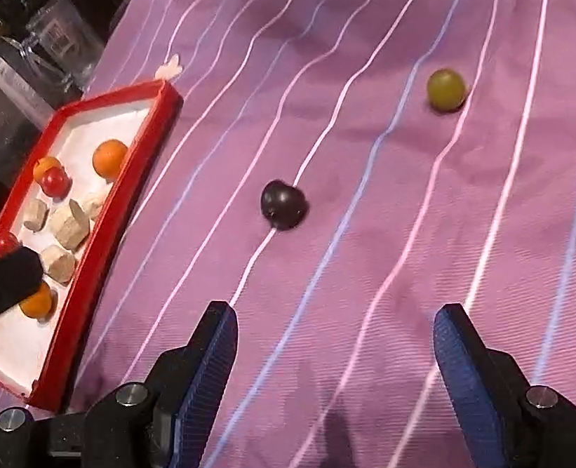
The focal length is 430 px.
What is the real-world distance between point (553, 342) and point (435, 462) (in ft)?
0.246

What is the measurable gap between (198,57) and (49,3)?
340 mm

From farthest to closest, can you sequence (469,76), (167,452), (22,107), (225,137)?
(22,107) → (225,137) → (469,76) → (167,452)

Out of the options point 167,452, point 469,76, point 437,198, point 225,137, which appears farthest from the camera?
point 225,137

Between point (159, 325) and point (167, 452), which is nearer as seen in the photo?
point (167, 452)

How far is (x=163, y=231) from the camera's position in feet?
1.010

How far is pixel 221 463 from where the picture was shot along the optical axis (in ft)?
0.679

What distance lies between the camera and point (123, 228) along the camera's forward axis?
0.329m

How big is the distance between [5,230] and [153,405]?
43.2cm

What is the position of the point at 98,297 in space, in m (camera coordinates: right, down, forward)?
(-0.145, 0.050, 0.307)

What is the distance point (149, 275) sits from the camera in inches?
11.58

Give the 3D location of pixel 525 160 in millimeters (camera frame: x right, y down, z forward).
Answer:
(133, -40, 213)

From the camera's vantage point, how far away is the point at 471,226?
0.211m

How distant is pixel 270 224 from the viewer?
0.885ft

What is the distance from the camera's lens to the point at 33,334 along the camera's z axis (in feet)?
1.054

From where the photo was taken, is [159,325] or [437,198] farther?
[159,325]

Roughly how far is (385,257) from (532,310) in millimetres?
82

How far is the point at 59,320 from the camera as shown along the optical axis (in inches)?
10.59

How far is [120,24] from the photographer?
0.497m

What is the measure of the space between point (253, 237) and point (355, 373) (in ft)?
0.360

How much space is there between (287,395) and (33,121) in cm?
47.8

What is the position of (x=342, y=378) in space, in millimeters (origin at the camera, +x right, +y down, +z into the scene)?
(25, 71, 202)

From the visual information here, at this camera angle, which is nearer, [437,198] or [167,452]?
[167,452]
